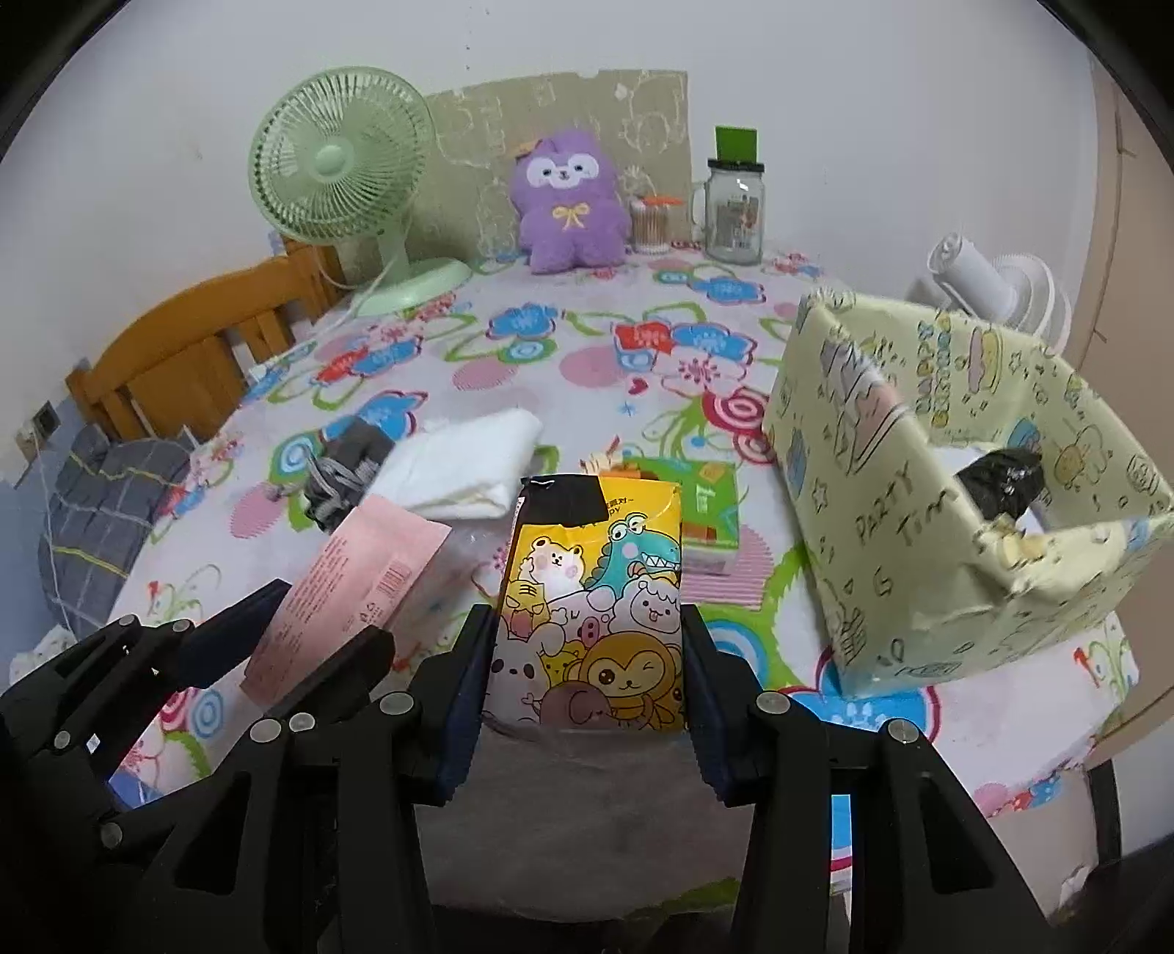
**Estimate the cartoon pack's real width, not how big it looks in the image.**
It measures about 1.8 inches.

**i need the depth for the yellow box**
Roughly 3.4 inches.

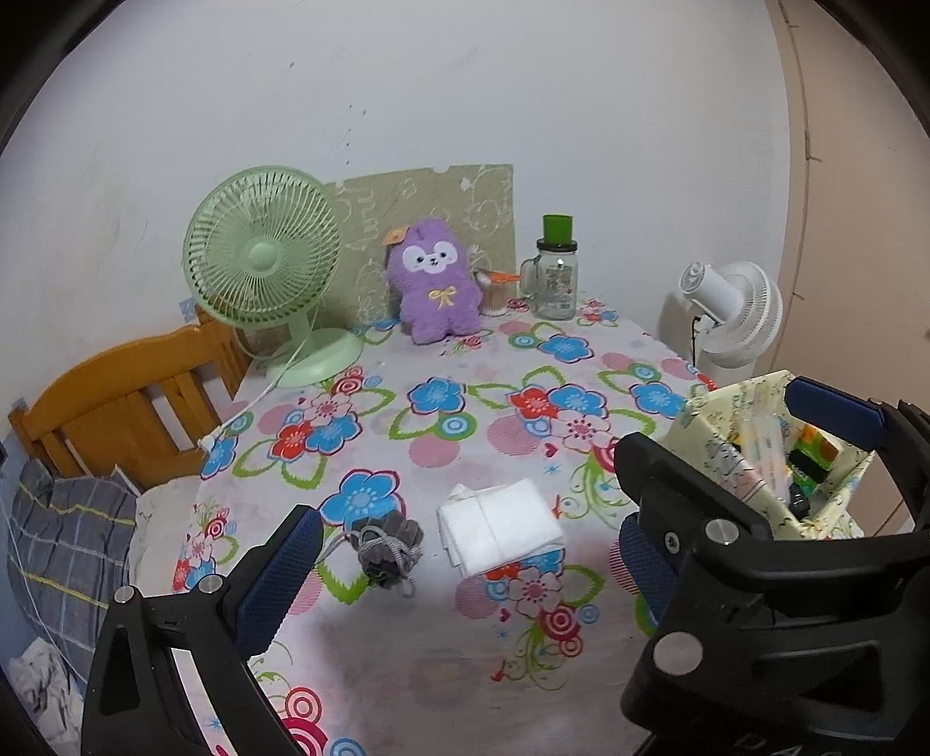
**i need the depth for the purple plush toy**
Roughly 21.5 inches.

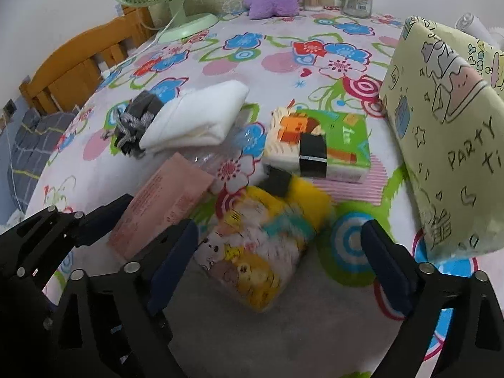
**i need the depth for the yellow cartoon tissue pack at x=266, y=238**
Roughly 4.2 inches.

